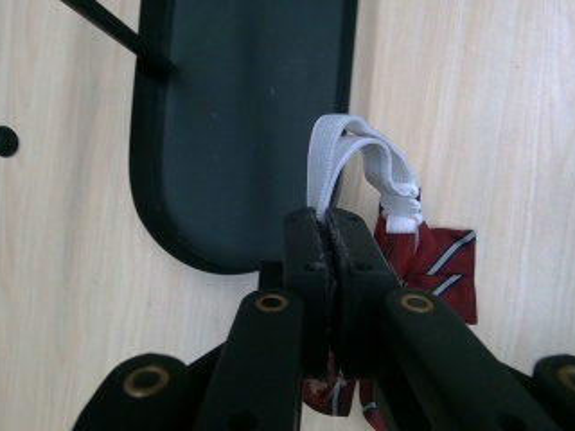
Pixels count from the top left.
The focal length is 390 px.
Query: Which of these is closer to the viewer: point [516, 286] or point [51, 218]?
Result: Point [516, 286]
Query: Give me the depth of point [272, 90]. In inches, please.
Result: 11 inches
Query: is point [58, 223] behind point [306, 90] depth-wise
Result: Yes
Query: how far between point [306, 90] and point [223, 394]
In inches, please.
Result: 10 inches
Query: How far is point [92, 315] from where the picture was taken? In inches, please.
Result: 13 inches
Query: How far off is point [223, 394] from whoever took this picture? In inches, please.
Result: 2 inches
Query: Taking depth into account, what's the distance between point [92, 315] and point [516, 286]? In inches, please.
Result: 13 inches
